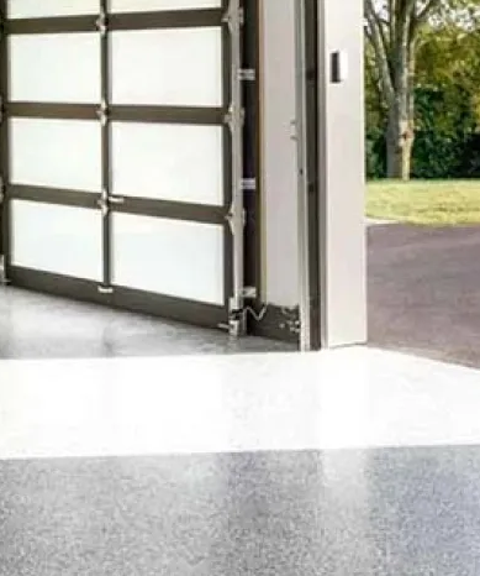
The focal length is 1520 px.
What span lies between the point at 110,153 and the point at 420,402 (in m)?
3.14

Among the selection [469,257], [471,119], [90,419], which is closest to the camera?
[90,419]

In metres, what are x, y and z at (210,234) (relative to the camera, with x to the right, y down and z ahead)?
(-0.15, -0.28, 7.93)

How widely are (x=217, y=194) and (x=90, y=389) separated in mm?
1770

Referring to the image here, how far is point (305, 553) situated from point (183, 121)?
13.8ft

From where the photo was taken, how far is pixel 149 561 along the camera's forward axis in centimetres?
412

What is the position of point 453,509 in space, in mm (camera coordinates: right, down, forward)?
(649, 673, 4619)

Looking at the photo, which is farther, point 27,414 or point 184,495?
point 27,414

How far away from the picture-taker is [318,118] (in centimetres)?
717

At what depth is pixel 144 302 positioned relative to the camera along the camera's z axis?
8404mm

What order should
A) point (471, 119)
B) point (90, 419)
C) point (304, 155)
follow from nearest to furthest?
point (90, 419)
point (304, 155)
point (471, 119)

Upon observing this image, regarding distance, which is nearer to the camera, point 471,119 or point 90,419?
point 90,419

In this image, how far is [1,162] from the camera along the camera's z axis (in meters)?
9.50

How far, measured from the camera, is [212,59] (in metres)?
7.82

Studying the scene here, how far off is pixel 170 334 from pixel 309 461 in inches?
105

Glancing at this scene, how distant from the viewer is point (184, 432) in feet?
18.6

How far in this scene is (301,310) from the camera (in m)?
7.33

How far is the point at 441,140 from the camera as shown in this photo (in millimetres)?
16048

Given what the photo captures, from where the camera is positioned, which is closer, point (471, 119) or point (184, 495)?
point (184, 495)

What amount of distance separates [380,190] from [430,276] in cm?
505

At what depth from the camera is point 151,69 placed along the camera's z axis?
8298 mm

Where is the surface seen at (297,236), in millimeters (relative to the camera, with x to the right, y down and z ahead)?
(277, -245, 7294)

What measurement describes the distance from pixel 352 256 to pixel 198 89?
1320 mm
